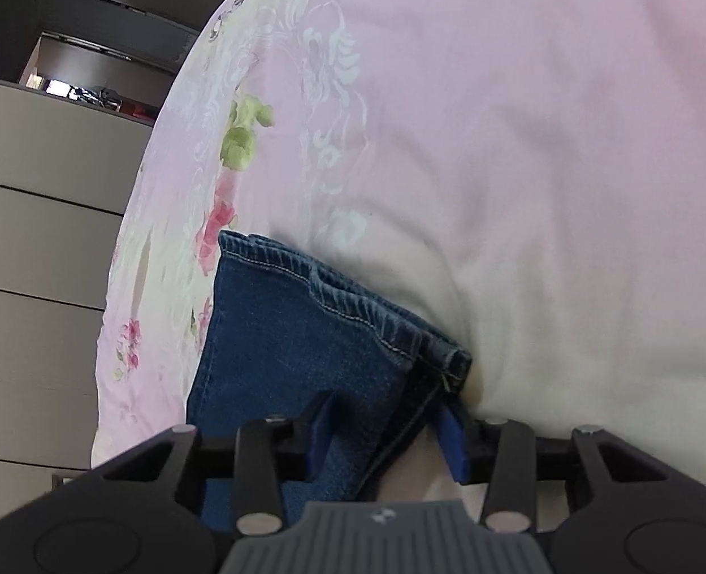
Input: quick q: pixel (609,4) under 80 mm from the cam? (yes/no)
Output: no
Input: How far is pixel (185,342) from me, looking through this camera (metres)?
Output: 0.385 m
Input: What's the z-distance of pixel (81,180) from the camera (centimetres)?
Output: 152.9 cm
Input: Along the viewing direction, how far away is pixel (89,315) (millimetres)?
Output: 1666 mm
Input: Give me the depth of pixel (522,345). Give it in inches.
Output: 4.9 in
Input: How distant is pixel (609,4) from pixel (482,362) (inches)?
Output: 5.5 in
